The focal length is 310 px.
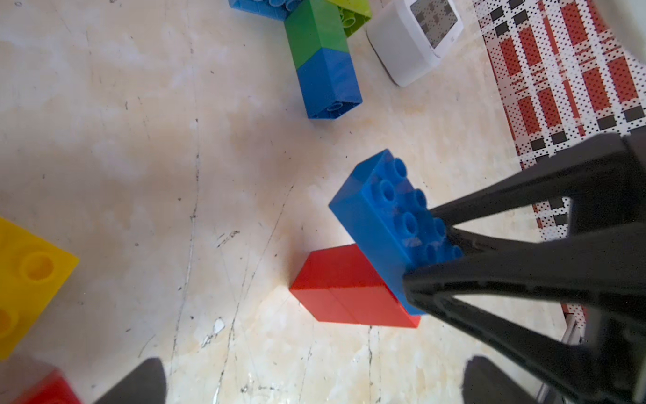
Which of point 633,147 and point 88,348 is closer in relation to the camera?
point 633,147

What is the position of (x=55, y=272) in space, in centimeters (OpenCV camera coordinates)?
(-8.4, 2.1, 9.7)

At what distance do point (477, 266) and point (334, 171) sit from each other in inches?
6.24

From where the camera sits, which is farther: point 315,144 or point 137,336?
point 315,144

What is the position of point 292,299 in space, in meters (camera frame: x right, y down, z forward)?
(-0.019, 0.058, 0.203)

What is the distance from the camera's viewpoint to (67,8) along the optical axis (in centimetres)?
14.9

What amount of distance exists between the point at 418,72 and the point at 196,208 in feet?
0.86

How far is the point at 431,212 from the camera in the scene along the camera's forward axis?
0.15 metres

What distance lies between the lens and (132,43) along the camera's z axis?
16.7 cm

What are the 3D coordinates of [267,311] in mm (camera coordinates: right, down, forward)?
(-34, 61, 189)

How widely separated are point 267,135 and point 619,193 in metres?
0.18

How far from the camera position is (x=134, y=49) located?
0.547ft

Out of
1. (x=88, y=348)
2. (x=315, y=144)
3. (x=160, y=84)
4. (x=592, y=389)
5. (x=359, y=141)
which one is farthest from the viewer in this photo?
(x=359, y=141)

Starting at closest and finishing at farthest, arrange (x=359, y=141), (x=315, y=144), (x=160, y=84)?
(x=160, y=84) → (x=315, y=144) → (x=359, y=141)

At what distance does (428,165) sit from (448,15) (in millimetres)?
165

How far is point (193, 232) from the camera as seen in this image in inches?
6.65

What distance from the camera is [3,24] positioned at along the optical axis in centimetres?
13.1

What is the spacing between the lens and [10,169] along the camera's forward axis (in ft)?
0.41

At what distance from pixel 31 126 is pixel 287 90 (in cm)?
15.3

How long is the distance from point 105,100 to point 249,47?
104 millimetres

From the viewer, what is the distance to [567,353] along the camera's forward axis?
112 millimetres

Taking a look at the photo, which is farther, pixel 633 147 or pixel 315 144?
pixel 315 144

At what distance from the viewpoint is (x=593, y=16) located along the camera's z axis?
0.54 meters
